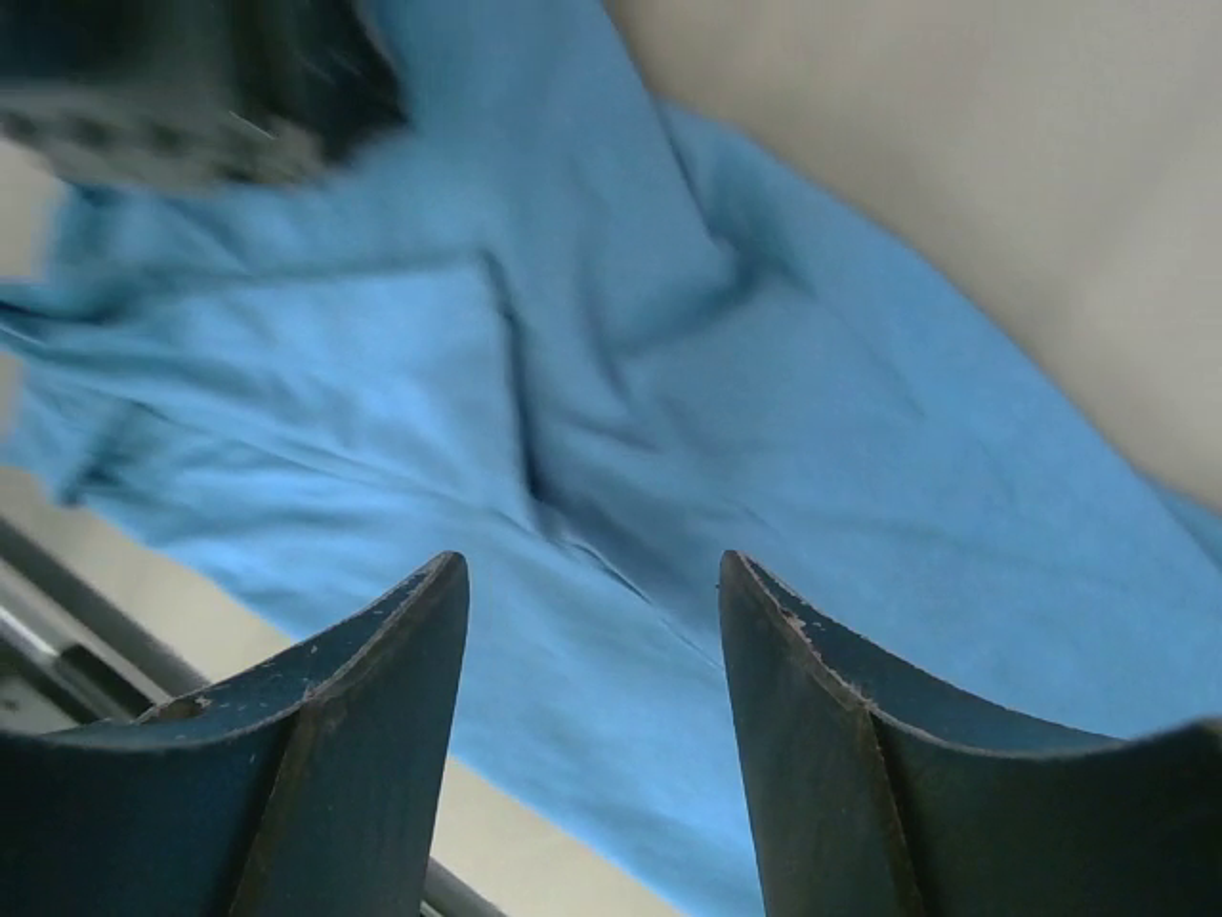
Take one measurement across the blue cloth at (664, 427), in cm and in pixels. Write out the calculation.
Real span ≈ 20.0 cm
Edges: (462, 683), (841, 204)
Span in the image = √((841 − 462)² + (683 − 204)²) = 611 px
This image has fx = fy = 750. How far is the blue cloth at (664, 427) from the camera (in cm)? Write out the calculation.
Distance = focal length × real span / span in the image = 750 × 20.0 / 611 = 24.5 cm
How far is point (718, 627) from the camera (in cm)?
23.9
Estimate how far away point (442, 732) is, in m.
0.125
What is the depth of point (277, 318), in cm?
24.7
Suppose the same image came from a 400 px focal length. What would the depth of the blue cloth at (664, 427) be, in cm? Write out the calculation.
Distance = focal length × real span / span in the image = 400 × 20.0 / 611 = 13.1 cm
